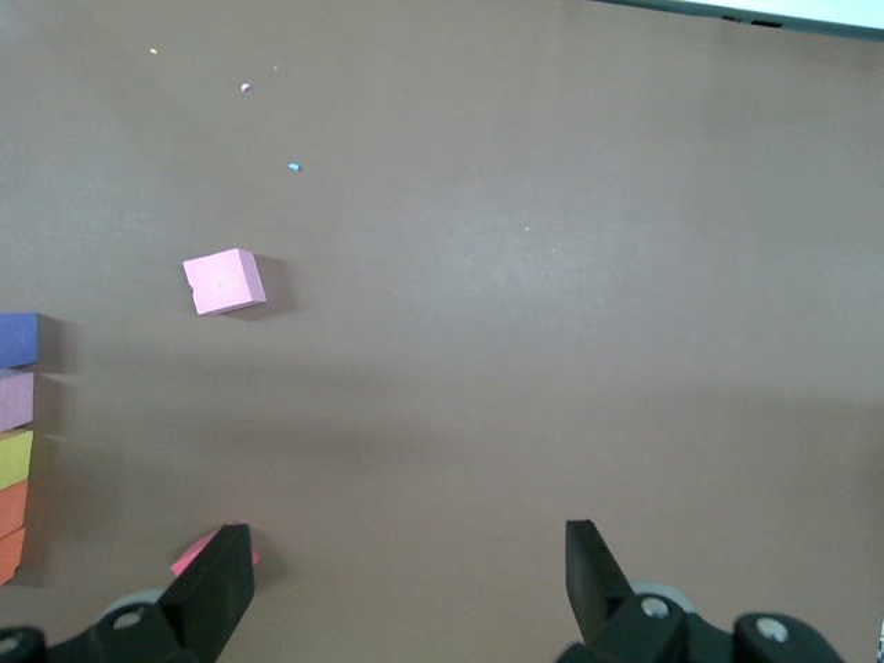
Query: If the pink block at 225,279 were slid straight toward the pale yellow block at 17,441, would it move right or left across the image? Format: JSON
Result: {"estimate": "left"}
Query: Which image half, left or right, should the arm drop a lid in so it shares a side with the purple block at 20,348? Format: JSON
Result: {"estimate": "left"}
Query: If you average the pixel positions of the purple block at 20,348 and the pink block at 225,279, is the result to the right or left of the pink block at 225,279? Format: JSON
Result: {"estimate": "left"}
